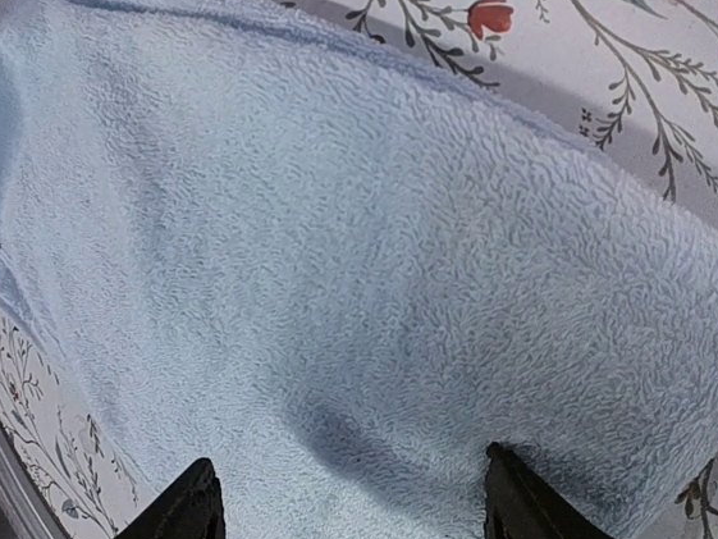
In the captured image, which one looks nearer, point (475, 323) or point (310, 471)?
point (475, 323)

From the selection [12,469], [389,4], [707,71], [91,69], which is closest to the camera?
[707,71]

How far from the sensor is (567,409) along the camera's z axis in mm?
84

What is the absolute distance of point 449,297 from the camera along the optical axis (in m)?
0.09

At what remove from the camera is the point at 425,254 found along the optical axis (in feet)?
0.31

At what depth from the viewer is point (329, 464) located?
0.11 meters

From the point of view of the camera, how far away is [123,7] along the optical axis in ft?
0.42

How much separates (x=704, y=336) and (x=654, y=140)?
4.3cm

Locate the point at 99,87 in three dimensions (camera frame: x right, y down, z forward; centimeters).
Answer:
(-9.2, -6.4, 12.7)

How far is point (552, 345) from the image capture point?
85 millimetres

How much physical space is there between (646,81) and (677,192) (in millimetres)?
26

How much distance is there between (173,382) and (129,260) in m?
0.04

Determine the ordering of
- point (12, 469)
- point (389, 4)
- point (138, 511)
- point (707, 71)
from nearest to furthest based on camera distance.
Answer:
1. point (707, 71)
2. point (389, 4)
3. point (138, 511)
4. point (12, 469)

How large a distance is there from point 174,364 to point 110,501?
0.441 ft

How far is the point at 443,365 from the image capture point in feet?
0.31

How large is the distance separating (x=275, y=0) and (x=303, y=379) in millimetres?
113

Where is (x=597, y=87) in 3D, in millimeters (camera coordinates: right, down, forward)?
(54, -40, 82)

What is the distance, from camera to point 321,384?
4.25 inches

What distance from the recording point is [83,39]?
0.13 m

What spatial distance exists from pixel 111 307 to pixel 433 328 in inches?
4.46

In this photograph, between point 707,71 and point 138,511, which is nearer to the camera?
point 707,71

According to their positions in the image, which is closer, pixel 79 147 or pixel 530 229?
pixel 530 229

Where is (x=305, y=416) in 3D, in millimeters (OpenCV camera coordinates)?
(-14, 39, 110)
